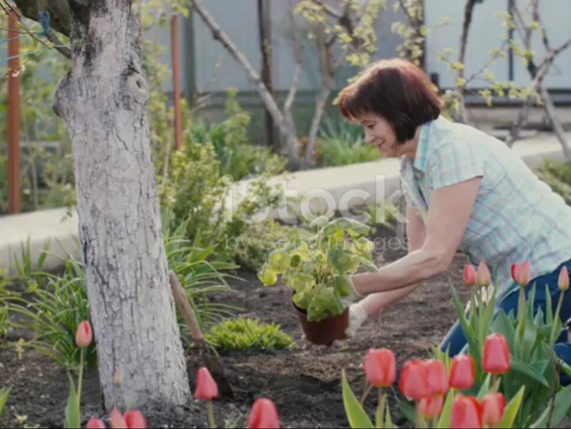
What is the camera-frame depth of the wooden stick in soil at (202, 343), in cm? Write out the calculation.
Opposite edges: (168, 273), (229, 398)
Actual span across the view ≈ 43.2 cm
Span in the image = sqrt((229 - 168)^2 + (398 - 273)^2) = 139 px
Focal length ≈ 1160 px
Depth = focal length * actual span / span in the image = 1160 * 43.2 / 139 = 360.5 cm
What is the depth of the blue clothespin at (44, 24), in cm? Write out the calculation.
Opposite edges: (43, 11), (46, 34)
Actual span across the view ≈ 6.9 cm
Span in the image = sqrt((46 - 43)^2 + (34 - 11)^2) = 23 px
Depth = focal length * actual span / span in the image = 1160 * 6.9 / 23 = 348.0 cm
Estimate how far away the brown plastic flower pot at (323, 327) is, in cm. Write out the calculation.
Opposite edges: (299, 321), (349, 321)
Actual span across the view ≈ 16.0 cm
Span in the image = 349 - 299 = 50 px
Depth = focal length * actual span / span in the image = 1160 * 16.0 / 50 = 371.2 cm
